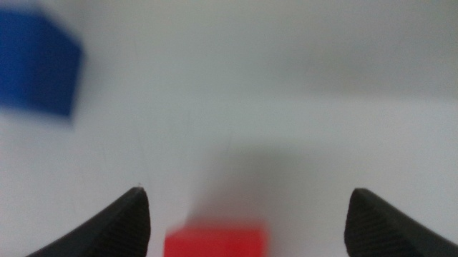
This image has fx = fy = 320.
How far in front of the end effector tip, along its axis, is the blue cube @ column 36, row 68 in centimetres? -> It's 6.7 centimeters.
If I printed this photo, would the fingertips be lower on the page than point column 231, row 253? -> No.
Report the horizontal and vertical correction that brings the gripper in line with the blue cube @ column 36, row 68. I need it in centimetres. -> 10.6 centimeters left and 4.3 centimeters up to line up with the blue cube @ column 36, row 68.
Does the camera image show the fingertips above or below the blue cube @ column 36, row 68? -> In the camera image, the fingertips are below the blue cube @ column 36, row 68.
